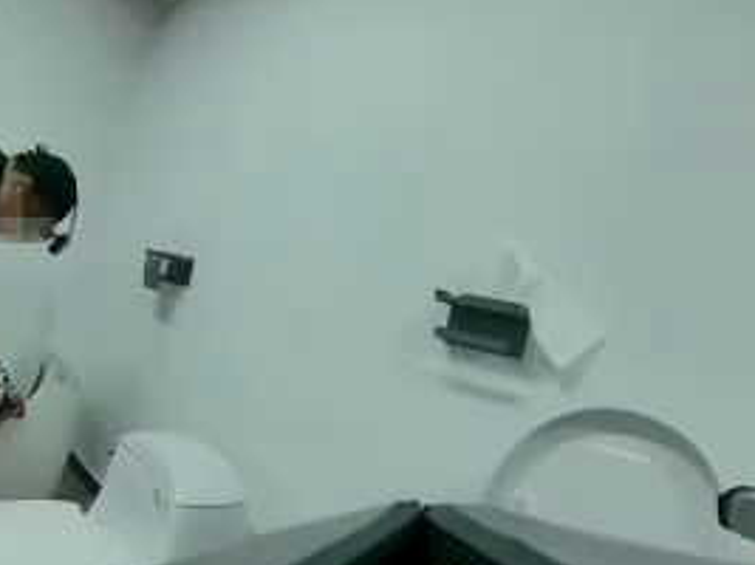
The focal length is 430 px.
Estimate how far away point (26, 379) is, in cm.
136.0
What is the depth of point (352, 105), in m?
1.200
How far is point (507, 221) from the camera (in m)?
0.891
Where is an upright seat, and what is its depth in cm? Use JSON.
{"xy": [609, 456], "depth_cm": 56.2}
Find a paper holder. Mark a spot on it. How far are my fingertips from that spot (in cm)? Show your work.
Where the fingertips would meet: at (446, 495), depth: about 11.0 cm
Paper holder: at (482, 329), depth: about 84.5 cm
Forward = object depth - fingertip depth = 84.5 - 11.0 = 73.5 cm
Right of the fingertips: about 12.1 cm
Down from the fingertips: about 0.6 cm
Distance = sqrt(forward^2 + right^2 + down^2) = sqrt(73.5^2 + 12.1^2 + 0.6^2) = 74.5 cm
